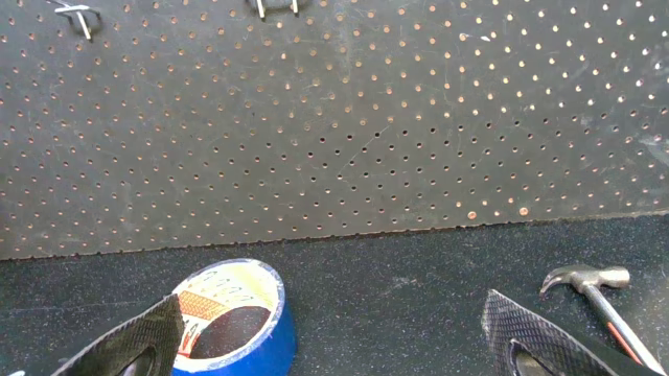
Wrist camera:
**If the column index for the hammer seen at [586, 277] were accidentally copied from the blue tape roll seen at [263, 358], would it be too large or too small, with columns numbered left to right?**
too small

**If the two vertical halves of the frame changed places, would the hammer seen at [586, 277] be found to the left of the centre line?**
yes

